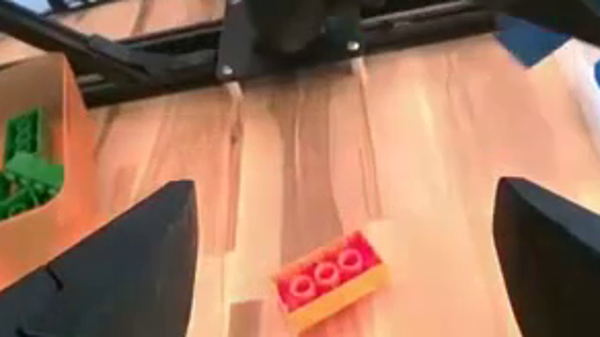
What's the camera's distance to the green block at [23, 132]? A rough figure will do. Spell it out.

five hundred sixty-one millimetres

Roughly how far is the orange block at [333, 276] from the green block at [23, 132] in the actual scene? A rough figure will do. Spell it out.

three hundred fourteen millimetres

The orange block at [333, 276] less wide than 50 millimetres? Return a boolean.

true

